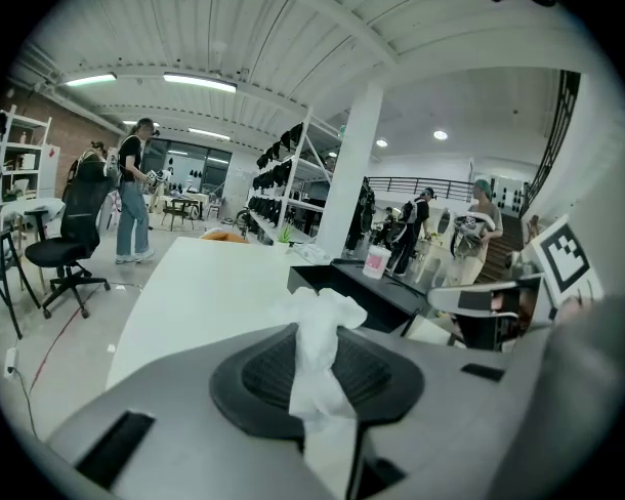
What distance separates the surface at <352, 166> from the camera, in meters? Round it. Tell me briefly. The surface at <352, 166> has a depth from the camera of 1.48 m.
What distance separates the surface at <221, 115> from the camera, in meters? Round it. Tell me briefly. The surface at <221, 115> has a depth from the camera of 2.88 m.
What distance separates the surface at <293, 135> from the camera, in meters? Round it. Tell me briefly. The surface at <293, 135> has a depth from the camera of 1.35 m.
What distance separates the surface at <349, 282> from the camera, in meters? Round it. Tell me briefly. The surface at <349, 282> has a depth from the camera of 0.36 m.
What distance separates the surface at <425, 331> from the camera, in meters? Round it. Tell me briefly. The surface at <425, 331> has a depth from the camera of 0.30 m.
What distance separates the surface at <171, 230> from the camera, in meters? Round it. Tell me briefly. The surface at <171, 230> has a depth from the camera of 2.67 m.
